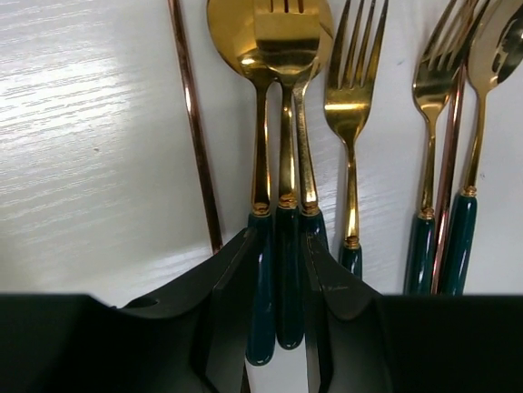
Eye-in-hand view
lateral delta fingertips to the fork seen at <350, 90>
(1) left: 3 centimeters
(2) right: 3 centimeters
(2) right: 3 centimeters
The gold spoon seen at <505, 35>, left of the hand or right of it?
(1) left
(2) right
(2) right
What's the range from the camera to the fork seen at <350, 90>?
(1) 29 centimeters
(2) 9 centimeters
(3) 53 centimeters
(4) 16 centimeters
(4) 16 centimeters
